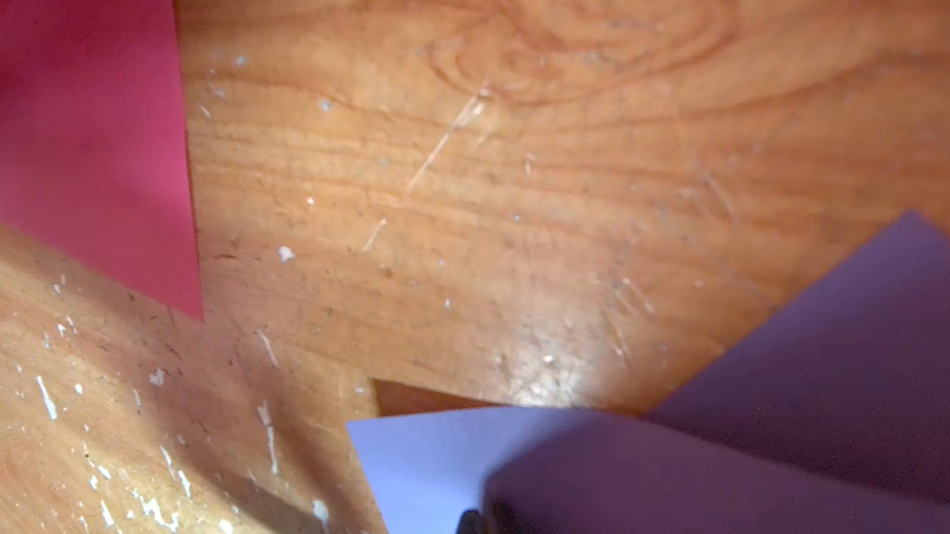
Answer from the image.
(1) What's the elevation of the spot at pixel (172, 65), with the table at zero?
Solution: about 0 millimeters
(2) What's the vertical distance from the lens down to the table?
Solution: about 73 millimeters
